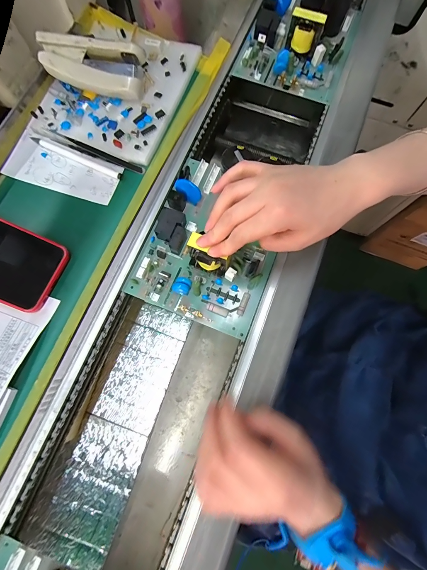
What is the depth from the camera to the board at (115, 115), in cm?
34.7
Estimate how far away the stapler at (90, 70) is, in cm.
32.6
